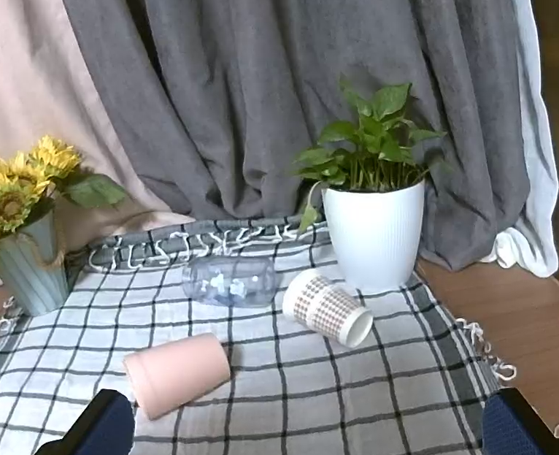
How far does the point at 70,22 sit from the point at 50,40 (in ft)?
0.15

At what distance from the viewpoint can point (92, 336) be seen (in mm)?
596

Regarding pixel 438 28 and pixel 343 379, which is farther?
pixel 438 28

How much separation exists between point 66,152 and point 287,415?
0.52 meters

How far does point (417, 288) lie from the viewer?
58.7cm

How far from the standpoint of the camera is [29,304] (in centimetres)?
65.6

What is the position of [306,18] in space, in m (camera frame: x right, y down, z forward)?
(0.036, -0.314, 0.622)

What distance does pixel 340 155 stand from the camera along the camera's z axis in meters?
0.56

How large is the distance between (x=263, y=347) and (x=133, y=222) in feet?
1.29

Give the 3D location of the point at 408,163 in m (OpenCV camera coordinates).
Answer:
(0.159, -0.082, 0.540)

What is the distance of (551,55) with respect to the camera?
493 millimetres

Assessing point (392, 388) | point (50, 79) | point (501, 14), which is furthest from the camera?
point (50, 79)

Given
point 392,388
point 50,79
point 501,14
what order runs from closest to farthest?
point 392,388 < point 501,14 < point 50,79

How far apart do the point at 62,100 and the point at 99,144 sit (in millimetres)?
104

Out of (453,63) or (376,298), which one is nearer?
(453,63)

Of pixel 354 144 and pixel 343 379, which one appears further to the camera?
pixel 354 144

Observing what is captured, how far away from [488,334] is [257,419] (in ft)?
0.96

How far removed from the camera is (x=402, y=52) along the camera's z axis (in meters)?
0.56

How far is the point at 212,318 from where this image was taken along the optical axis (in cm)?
59.9

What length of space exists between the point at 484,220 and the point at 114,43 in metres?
0.60

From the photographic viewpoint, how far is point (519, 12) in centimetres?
50.1

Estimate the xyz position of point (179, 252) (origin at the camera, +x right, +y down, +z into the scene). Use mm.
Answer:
(-174, 42, 772)

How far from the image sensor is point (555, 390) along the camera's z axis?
0.39 metres
